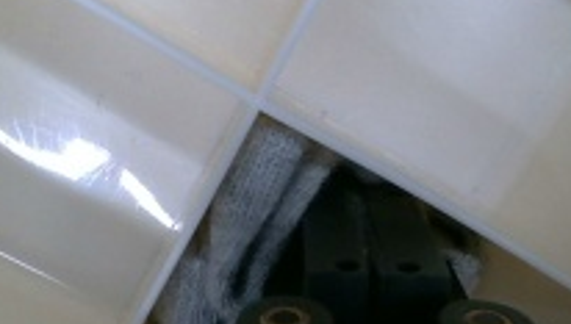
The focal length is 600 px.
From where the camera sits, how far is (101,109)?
4.81 inches

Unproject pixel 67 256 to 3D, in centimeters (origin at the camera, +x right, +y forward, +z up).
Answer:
(-4.6, 12.8, -2.0)

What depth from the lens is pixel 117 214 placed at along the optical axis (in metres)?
0.13

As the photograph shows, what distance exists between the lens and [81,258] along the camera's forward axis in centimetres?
12.8

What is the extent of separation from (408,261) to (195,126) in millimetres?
60

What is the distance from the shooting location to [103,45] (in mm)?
120

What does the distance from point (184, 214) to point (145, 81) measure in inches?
1.11

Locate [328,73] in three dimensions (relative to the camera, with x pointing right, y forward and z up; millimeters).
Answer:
(9, 123, 18)

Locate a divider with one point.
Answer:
[131, 26]

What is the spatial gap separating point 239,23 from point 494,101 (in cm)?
5.4

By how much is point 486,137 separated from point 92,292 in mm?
90

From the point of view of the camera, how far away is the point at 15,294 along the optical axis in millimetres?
121

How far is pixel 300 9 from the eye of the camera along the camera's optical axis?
0.12 metres

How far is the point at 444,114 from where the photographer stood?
0.12 metres

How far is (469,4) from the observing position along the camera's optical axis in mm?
121
